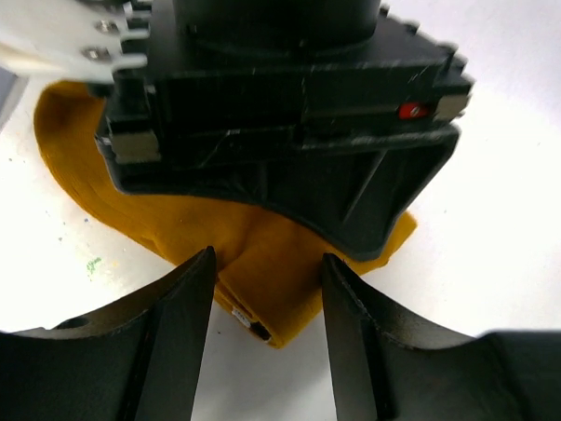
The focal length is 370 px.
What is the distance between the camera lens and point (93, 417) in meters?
0.06

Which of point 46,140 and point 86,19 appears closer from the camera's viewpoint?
point 86,19

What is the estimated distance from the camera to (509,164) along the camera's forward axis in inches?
9.22

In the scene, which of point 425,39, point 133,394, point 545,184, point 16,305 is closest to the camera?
point 133,394

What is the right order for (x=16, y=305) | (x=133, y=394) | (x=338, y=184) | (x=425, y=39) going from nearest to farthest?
(x=133, y=394) → (x=425, y=39) → (x=338, y=184) → (x=16, y=305)

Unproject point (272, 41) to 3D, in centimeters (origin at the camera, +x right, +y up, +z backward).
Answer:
(-0.2, 3.9, -8.3)

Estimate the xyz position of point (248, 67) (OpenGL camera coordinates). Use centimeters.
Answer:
(-0.7, 3.0, -7.7)

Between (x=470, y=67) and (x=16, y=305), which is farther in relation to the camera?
(x=470, y=67)

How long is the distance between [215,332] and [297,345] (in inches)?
1.56

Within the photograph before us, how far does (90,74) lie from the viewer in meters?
0.08

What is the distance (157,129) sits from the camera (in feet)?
0.25

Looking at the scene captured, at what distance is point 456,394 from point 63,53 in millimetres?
94

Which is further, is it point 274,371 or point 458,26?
point 458,26

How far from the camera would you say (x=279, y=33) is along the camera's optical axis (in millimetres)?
82

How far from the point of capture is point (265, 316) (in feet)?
0.48

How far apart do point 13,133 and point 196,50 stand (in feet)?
0.43

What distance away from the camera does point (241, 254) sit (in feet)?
0.52

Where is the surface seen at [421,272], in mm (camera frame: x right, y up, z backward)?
(78, -34, -199)

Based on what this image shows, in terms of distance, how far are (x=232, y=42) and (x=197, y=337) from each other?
9.0cm

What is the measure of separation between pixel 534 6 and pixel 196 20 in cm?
31.0

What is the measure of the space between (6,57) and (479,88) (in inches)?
10.19

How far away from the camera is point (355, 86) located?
85 mm

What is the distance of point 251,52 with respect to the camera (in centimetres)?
8.2
